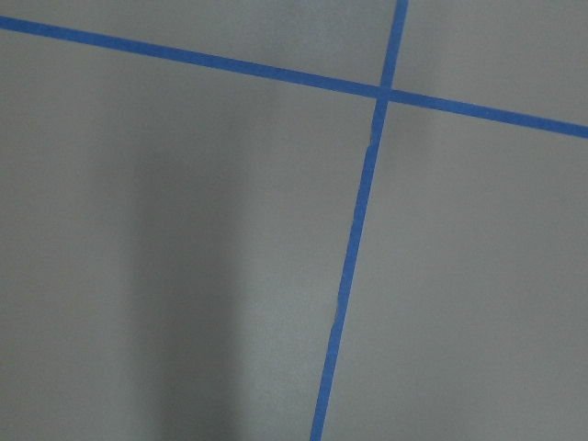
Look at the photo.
Question: Taking depth into account, what's the distance between the point at column 73, row 319 and the point at column 66, row 378 in inches? Reply in plain English.
Answer: The distance of the point at column 73, row 319 from the point at column 66, row 378 is about 2.1 in.

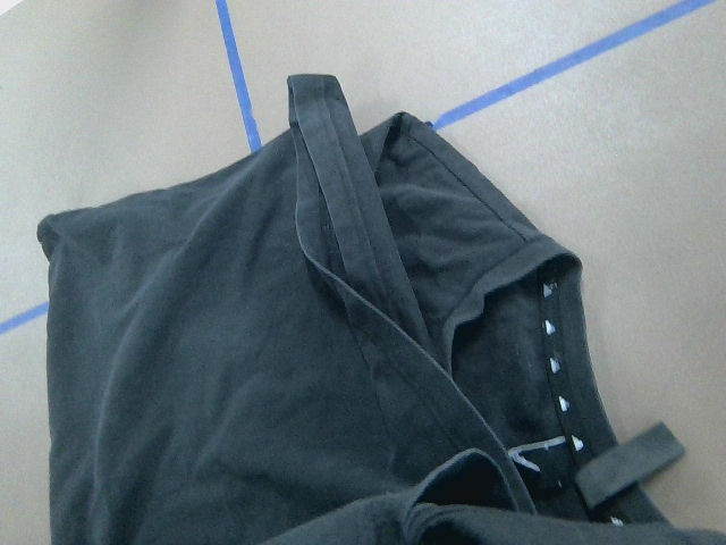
Question: Taking depth into account, what's the distance between the point at column 474, row 231 and the point at column 647, row 317 in inches? Reply in plain English.
Answer: The distance of the point at column 474, row 231 from the point at column 647, row 317 is about 4.1 in.

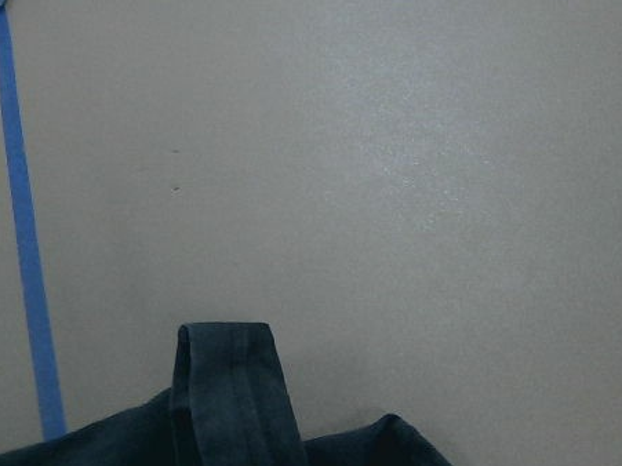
Question: Taking depth into account, what's the distance between the point at column 425, row 337 and the point at column 338, row 192 in inches? Reply in plain English.
Answer: The distance of the point at column 425, row 337 from the point at column 338, row 192 is about 3.0 in.

